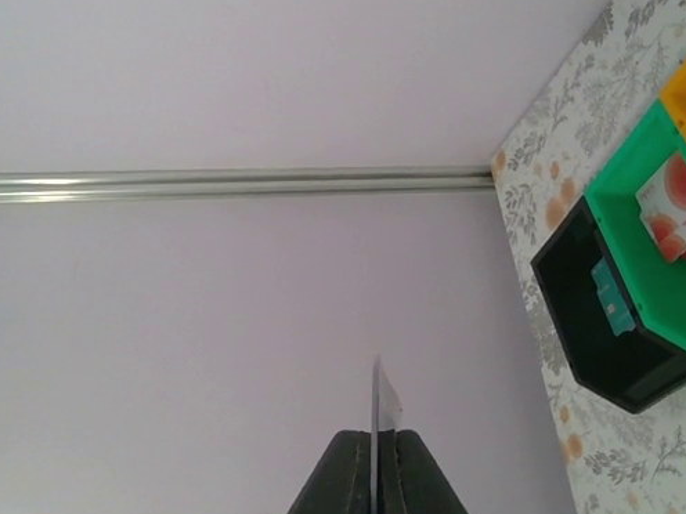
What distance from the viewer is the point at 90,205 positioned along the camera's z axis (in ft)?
2.638

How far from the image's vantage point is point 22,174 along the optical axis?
787 mm

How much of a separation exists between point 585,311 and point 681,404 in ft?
0.408

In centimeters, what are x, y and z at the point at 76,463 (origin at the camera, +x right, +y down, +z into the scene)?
(-29.7, 23.1, 67.8)

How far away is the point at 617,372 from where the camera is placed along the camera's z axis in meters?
0.572

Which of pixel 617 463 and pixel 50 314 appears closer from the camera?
pixel 617 463

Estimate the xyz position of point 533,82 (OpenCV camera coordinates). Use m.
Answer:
(0.240, -0.220, 0.732)

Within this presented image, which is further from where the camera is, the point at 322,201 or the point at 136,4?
the point at 322,201

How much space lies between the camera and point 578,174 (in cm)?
67.7

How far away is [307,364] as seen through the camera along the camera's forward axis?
770 millimetres

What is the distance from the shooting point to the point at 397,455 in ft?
0.265

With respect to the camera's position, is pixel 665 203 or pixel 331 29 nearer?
pixel 665 203

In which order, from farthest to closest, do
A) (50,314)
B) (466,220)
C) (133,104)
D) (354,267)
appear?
(466,220) → (354,267) → (50,314) → (133,104)

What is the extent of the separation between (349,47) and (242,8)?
4.85 inches

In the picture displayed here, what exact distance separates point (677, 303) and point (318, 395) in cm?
43.7

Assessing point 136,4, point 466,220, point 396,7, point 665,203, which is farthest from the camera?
point 466,220

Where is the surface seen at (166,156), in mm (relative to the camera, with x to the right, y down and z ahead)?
(-230, -132, 789)

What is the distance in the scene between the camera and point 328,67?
0.663 metres

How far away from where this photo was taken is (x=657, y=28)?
544 mm

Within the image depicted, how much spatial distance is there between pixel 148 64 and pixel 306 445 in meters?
0.471

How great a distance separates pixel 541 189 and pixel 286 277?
356 mm

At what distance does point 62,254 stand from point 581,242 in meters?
0.625

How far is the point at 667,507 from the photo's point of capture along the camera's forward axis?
1.854 ft
